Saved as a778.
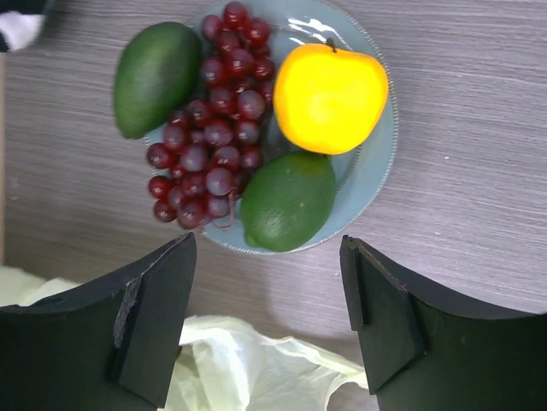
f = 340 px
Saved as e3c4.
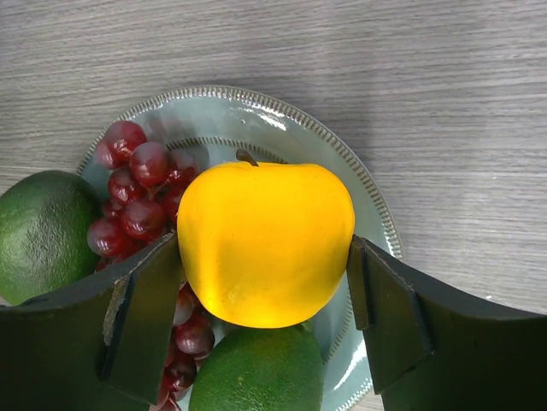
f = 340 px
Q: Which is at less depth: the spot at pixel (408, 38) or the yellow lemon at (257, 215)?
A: the yellow lemon at (257, 215)
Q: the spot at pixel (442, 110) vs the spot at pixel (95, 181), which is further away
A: the spot at pixel (95, 181)
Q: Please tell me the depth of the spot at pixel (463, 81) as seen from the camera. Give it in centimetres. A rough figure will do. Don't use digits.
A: sixteen centimetres
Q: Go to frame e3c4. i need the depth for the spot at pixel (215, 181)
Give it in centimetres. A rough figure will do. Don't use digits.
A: thirteen centimetres
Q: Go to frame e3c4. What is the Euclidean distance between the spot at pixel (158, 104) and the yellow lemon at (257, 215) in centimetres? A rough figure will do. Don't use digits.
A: eleven centimetres
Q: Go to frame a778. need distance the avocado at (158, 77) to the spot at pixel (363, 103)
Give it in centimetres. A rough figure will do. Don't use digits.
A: fifteen centimetres
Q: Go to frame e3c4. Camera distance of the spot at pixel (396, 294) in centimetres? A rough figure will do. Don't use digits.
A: nine centimetres
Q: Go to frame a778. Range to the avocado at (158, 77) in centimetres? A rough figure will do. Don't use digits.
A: twenty-four centimetres
